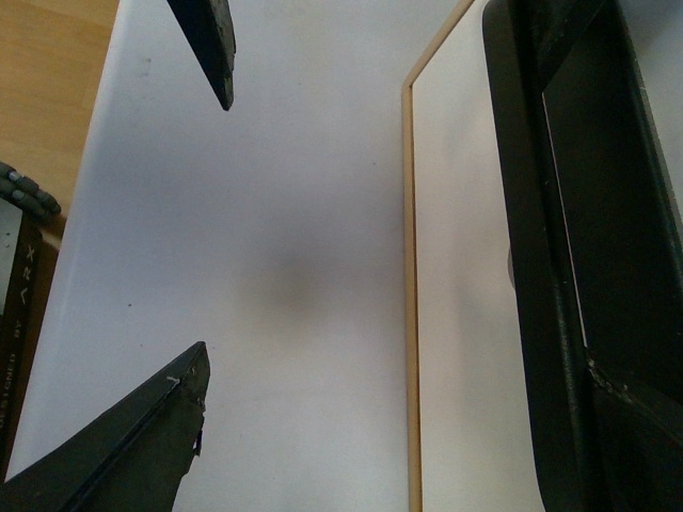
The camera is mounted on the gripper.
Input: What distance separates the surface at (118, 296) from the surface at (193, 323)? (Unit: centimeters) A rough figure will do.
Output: Somewhere around 4 centimeters.
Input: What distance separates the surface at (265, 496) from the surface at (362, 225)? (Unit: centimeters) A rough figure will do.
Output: Somewhere around 16 centimeters.
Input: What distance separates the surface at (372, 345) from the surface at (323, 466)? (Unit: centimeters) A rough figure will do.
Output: Somewhere around 7 centimeters.
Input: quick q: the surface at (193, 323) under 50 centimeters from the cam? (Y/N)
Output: Y.
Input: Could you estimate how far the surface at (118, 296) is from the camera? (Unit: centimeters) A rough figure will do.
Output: Estimated at 22 centimeters.
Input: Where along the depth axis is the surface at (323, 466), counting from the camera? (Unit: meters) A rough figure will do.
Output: I'd say 0.23 meters.
